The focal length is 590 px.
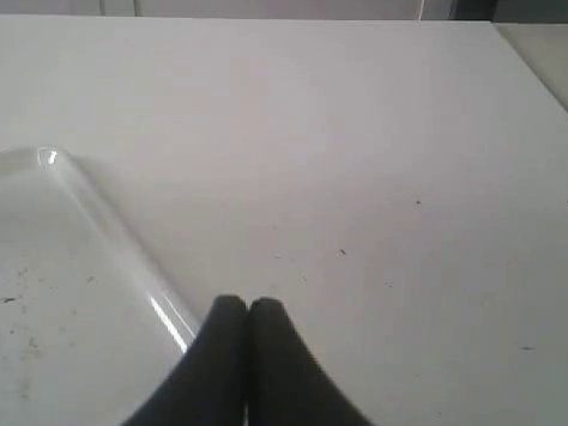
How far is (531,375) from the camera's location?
309 mm

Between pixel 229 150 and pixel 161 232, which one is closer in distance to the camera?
pixel 161 232

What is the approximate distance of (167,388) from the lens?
82 millimetres

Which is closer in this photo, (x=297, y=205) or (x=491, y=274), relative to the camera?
(x=491, y=274)

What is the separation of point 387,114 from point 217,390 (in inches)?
17.97

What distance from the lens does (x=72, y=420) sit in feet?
0.889

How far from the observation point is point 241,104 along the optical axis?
1.695ft

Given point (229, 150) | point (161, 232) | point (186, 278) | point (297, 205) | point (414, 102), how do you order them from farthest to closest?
point (414, 102) → point (229, 150) → point (297, 205) → point (161, 232) → point (186, 278)

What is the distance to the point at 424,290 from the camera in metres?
0.350

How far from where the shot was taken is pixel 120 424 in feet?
0.889

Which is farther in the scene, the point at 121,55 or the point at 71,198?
the point at 121,55

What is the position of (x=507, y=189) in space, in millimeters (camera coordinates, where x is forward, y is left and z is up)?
(433, -158, 17)

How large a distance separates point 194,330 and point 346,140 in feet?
0.743

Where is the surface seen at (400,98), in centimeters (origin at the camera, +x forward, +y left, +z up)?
(53.7, -10.5, 10.3)

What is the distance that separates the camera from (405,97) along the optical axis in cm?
54.0

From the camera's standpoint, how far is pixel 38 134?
0.465 m

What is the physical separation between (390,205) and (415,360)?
130mm

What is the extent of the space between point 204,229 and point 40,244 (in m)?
0.102

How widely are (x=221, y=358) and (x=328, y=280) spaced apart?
264mm

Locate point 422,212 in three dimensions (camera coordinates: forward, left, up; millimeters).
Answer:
(408, -93, 1)

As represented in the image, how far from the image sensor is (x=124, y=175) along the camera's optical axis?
16.76 inches

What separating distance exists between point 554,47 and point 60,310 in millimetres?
574

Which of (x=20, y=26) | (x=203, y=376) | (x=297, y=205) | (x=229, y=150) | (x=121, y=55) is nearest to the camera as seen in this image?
(x=203, y=376)
